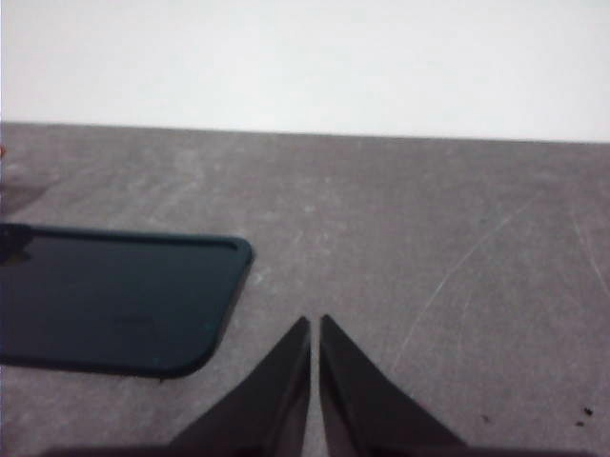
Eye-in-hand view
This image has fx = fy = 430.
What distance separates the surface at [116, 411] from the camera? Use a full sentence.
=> The distance between the lens and the surface at [116, 411] is 250 millimetres.
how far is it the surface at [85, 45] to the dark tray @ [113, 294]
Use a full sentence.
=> Taking depth into account, the surface at [85, 45] and the dark tray @ [113, 294] are 521 millimetres apart.
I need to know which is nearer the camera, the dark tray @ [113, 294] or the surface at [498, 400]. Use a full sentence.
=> Of the dark tray @ [113, 294] and the surface at [498, 400], the camera is closer to the surface at [498, 400].
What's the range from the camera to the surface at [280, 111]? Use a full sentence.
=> The depth of the surface at [280, 111] is 694 millimetres.
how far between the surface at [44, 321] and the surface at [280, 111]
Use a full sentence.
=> The surface at [44, 321] and the surface at [280, 111] sit about 482 millimetres from each other.
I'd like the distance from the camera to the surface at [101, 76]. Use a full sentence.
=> The camera depth at the surface at [101, 76] is 698 millimetres.
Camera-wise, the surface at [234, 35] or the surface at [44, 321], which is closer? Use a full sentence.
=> Measured from the camera, the closer of the surface at [234, 35] and the surface at [44, 321] is the surface at [44, 321].
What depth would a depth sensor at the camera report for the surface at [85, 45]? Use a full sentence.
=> The picture puts the surface at [85, 45] at a depth of 677 millimetres.
